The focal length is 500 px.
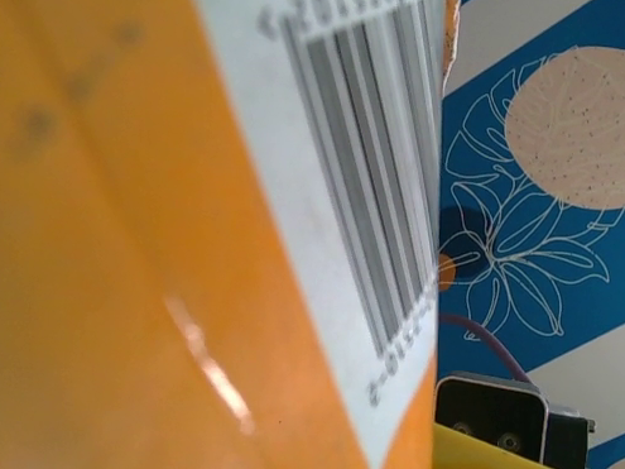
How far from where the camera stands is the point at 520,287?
69.1cm

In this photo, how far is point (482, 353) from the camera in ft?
2.298

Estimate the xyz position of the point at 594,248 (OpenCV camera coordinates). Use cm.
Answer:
(38.9, 1.9, 65.5)

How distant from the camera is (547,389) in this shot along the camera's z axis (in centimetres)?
66.0

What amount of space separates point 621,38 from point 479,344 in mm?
477

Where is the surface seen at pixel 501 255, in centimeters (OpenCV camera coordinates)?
(27.7, 3.2, 70.7)

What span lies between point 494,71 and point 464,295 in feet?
1.124

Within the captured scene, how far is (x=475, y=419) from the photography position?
0.195 meters

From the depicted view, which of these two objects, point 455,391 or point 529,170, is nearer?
point 455,391

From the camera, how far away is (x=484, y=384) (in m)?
0.195

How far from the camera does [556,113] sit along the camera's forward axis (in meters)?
0.696

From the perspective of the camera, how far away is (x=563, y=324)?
66.2 centimetres

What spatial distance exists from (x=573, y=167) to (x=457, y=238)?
0.626 ft

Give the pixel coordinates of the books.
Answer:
[172,263]

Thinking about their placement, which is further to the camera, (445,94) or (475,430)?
(445,94)

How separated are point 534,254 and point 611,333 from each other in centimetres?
14.5

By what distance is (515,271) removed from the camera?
69.6cm

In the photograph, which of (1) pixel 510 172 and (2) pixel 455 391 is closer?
(2) pixel 455 391
